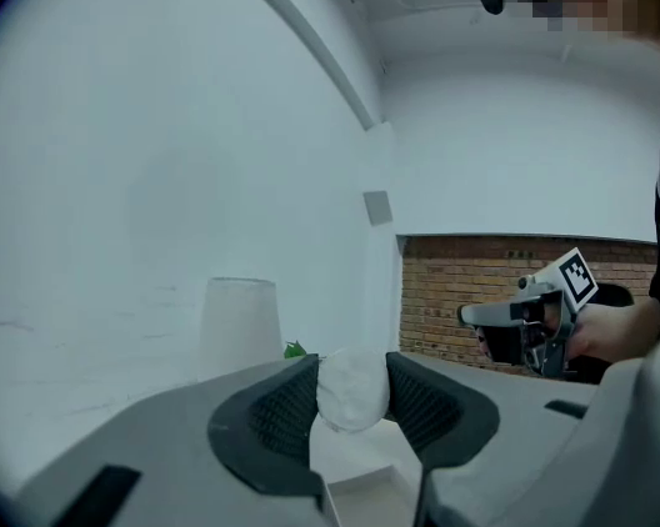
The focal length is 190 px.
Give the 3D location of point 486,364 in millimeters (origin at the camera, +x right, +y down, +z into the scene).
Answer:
(1020, 676, 911)

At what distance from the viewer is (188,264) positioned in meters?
0.347

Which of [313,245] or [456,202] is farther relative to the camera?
[456,202]

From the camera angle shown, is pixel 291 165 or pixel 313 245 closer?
pixel 291 165

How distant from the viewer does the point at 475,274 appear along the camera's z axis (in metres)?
1.010

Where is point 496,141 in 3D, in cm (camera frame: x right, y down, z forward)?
(104.1, -79.0, 80.5)

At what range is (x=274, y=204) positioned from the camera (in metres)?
0.539

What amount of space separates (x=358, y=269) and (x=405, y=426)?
3.218 feet

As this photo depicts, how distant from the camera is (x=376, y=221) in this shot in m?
1.169

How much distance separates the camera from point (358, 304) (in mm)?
1047

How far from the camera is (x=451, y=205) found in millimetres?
966

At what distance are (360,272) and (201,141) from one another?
92.4cm

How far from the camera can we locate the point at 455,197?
0.954 meters

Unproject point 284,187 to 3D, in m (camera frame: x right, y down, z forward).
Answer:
(-0.146, -0.237, 0.568)

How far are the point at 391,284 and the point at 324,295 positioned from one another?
0.532 meters

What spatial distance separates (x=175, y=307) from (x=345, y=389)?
397 mm

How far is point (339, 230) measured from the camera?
2.820ft

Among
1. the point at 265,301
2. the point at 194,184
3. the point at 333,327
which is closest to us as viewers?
the point at 265,301

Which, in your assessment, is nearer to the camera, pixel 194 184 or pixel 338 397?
pixel 338 397

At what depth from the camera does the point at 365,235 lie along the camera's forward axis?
44.02 inches

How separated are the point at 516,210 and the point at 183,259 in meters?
1.460

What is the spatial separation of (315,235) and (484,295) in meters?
1.113

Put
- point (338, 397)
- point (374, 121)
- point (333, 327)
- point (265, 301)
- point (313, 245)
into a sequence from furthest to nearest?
point (374, 121) → point (333, 327) → point (313, 245) → point (265, 301) → point (338, 397)
